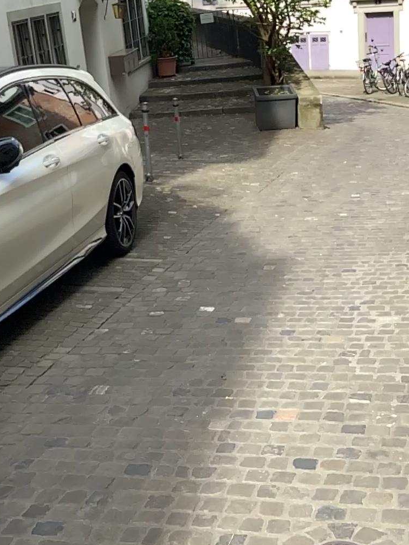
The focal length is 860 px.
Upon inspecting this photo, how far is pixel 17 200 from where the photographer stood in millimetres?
4790

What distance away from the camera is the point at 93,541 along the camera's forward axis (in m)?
2.85

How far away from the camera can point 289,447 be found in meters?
3.34

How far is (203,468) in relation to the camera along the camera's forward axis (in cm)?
325

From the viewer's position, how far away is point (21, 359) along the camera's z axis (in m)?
4.61

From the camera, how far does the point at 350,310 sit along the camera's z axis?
4.83 metres

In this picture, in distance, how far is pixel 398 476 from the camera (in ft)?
10.0

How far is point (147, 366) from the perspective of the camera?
4.33 m

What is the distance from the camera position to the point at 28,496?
10.4 feet
